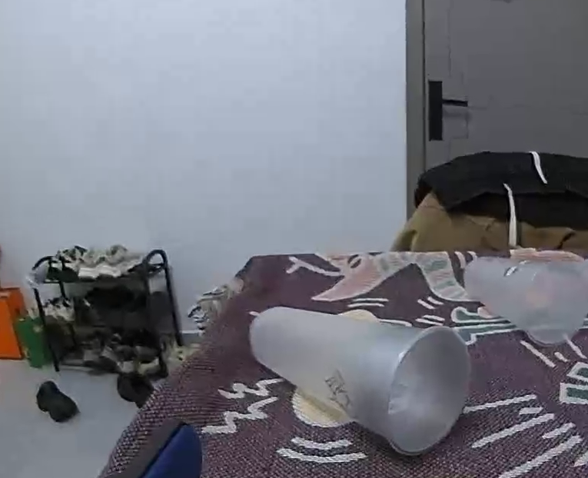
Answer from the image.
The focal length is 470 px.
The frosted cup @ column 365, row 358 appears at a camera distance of 28 cm.
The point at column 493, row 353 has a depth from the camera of 40 cm.
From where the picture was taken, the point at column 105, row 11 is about 180 cm away.
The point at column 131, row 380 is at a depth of 174 cm.
